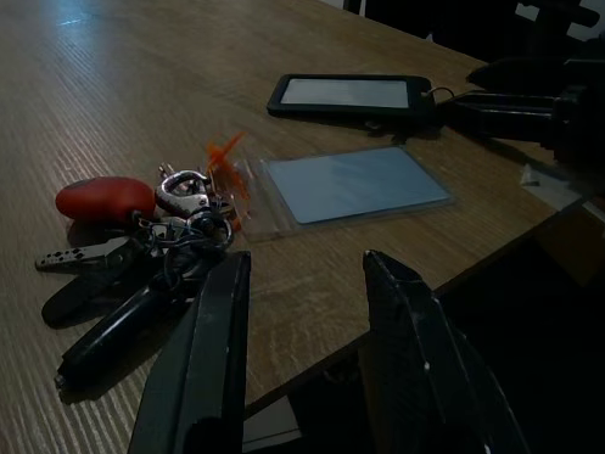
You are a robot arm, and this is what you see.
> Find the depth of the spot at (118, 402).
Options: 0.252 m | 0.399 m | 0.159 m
0.159 m
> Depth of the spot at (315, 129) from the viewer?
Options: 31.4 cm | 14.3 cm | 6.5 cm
31.4 cm
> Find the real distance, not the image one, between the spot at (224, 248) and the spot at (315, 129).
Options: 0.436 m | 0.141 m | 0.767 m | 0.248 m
0.141 m
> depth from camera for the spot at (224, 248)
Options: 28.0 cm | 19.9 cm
19.9 cm
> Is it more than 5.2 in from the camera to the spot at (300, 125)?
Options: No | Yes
Yes
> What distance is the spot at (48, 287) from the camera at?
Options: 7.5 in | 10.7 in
7.5 in
